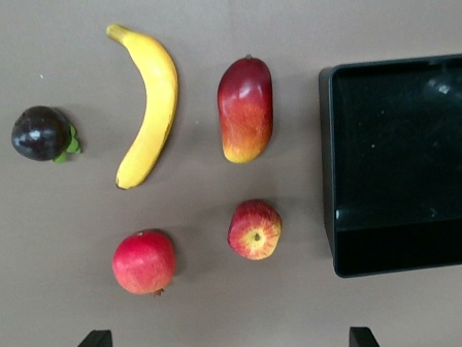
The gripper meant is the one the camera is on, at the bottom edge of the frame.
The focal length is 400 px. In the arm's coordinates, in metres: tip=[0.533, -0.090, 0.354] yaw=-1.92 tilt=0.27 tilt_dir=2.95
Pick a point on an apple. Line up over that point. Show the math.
Apple: at (254, 230)
Spot straight below the gripper: (237, 145)
Offset right in the picture ≈ 0.016 m
Offset up in the picture ≈ -0.104 m
Picture right, in the arm's axes = (cos(yaw), sin(yaw)) = (cos(-1.92), sin(-1.92)) = (-0.342, -0.940)
Picture up, in the arm's axes = (-sin(yaw), cos(yaw)) = (0.940, -0.342)
Move = offset right × picture right + offset up × picture up = 0.016 × (-0.342, -0.940) + (-0.104) × (0.940, -0.342) = (-0.103, 0.021) m
New position = tip + move = (0.533, -0.090) + (-0.103, 0.021) = (0.430, -0.069) m
Length of the move = √((-0.103)² + 0.021²) = 0.105 m
Already lined up (within 0.02 m)? 0.105 ≥ 0.02, so no
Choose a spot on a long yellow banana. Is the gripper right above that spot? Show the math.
Long yellow banana: at (151, 58)
Spot straight below the gripper: (237, 145)
Offset right in the picture ≈ -0.093 m
Offset up in the picture ≈ 0.097 m
Picture right, in the arm's axes = (cos(yaw), sin(yaw)) = (cos(-1.92), sin(-1.92)) = (-0.342, -0.940)
Picture up, in the arm's axes = (-sin(yaw), cos(yaw)) = (0.940, -0.342)
Move = offset right × picture right + offset up × picture up = -0.093 × (-0.342, -0.940) + 0.097 × (0.940, -0.342) = (0.123, 0.054) m
New position = tip + move = (0.533, -0.090) + (0.123, 0.054) = (0.656, -0.036) m
Length of the move = √(0.123² + 0.054²) = 0.134 m
Lined up (within 0.02 m)? 0.134 ≥ 0.02, so no
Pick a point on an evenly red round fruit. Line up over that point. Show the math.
Evenly red round fruit: at (144, 258)
Spot straight below the gripper: (237, 145)
Offset right in the picture ≈ -0.117 m
Offset up in the picture ≈ -0.134 m
Picture right, in the arm's axes = (cos(yaw), sin(yaw)) = (cos(-1.92), sin(-1.92)) = (-0.342, -0.940)
Picture up, in the arm's axes = (-sin(yaw), cos(yaw)) = (0.940, -0.342)
Move = offset right × picture right + offset up × picture up = -0.117 × (-0.342, -0.940) + (-0.134) × (0.940, -0.342) = (-0.086, 0.156) m
New position = tip + move = (0.533, -0.090) + (-0.086, 0.156) = (0.447, 0.066) m
Length of the move = √((-0.086)² + 0.156²) = 0.178 m
Already lined up (within 0.02 m)? 0.178 ≥ 0.02, so no
